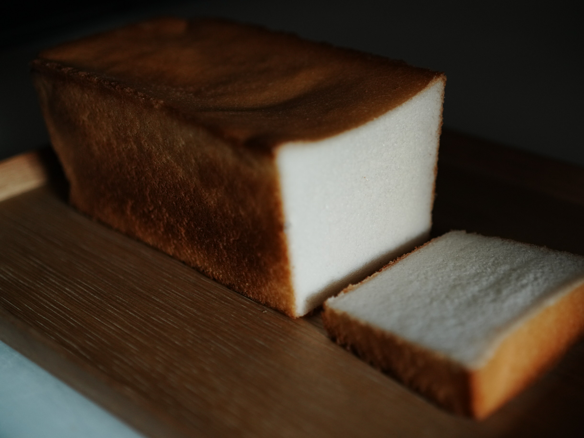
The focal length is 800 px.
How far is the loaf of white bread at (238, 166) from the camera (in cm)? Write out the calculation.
Endpoints: (36, 88), (435, 187)
Real span ≈ 23.4 cm
Span in pixels = sqrt((435 - 36)^2 + (187 - 88)^2) = 411 px
Distance from the camera = focal length * real span / span in pixels = 800 * 23.4 / 411 = 45.5 cm
